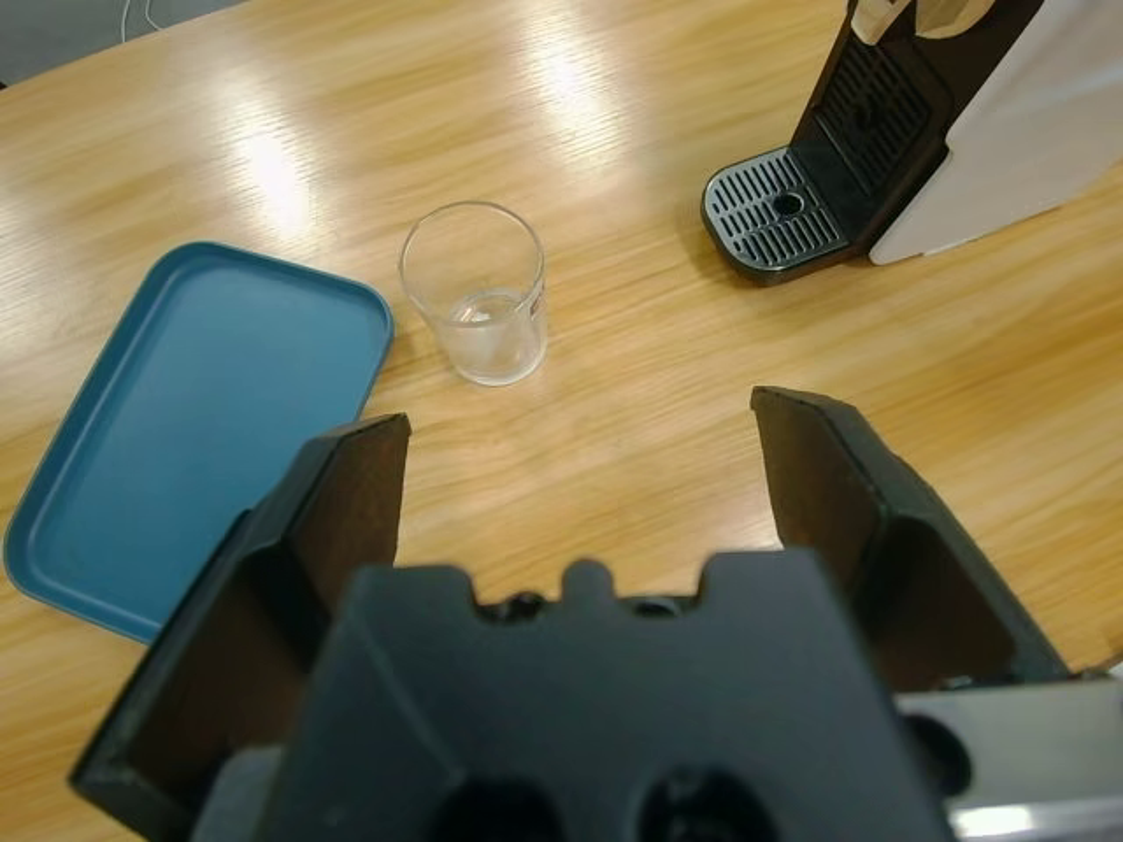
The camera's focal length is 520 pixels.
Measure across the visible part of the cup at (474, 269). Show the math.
Real span ~ 10.0 cm
Opposite edges: (437, 210), (536, 366)
Span in the image = sqrt((536 - 437)**2 + (366 - 210)**2) = 185 px
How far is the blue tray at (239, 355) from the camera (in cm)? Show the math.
Real span ~ 24.3 cm
Opposite edges: (95, 622), (296, 266)
Span in the image = sqrt((296 - 95)**2 + (622 - 266)**2) = 409 px
Depth = focal length * real span / span in the image = 520 * 24.3 / 409 = 30.9 cm
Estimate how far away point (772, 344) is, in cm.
33.9
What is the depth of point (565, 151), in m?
0.38
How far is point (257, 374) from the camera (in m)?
0.33
